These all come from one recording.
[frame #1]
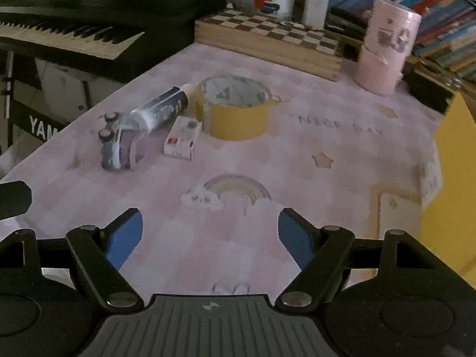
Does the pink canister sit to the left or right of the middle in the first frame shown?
right

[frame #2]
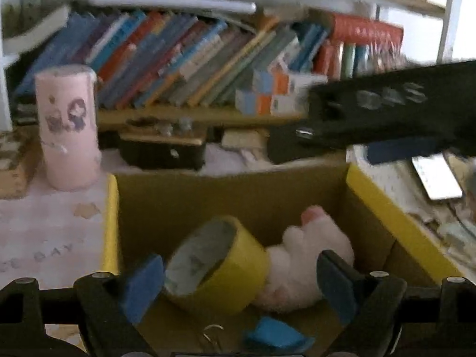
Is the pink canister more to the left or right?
left

